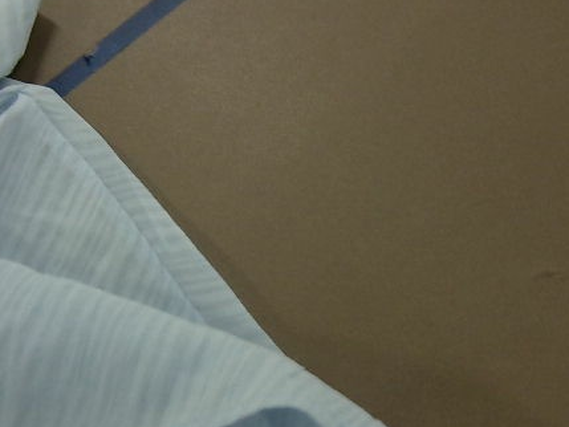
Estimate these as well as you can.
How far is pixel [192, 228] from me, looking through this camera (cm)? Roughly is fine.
20 cm
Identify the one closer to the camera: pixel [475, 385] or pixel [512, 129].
Pixel [475, 385]
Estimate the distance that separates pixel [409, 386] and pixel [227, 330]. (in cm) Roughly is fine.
5 cm
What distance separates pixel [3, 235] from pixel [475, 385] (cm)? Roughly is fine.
15 cm
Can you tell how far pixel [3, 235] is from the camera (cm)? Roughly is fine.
20 cm
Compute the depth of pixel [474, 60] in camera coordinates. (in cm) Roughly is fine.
21 cm
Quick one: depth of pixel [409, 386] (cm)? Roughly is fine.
18 cm
